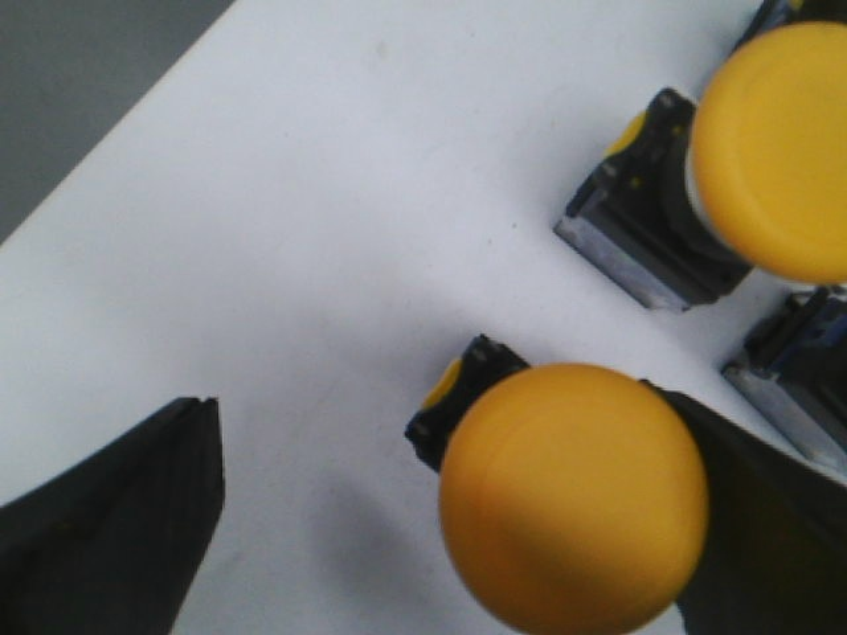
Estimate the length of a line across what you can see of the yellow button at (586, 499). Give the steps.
Real size ~ 3.8 cm
Edge pixels: (440, 499), (706, 499)
Size in pixels = 706 - 440 = 266 px
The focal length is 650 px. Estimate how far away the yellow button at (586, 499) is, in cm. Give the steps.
Distance from the camera = focal length * real size / size in pixels = 650 * 3.8 / 266 = 9.3 cm
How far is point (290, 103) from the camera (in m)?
0.17
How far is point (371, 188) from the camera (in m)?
0.17
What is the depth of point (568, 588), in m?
0.09
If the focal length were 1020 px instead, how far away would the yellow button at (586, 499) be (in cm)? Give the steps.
Distance from the camera = focal length * real size / size in pixels = 1020 * 3.8 / 266 = 14.6 cm
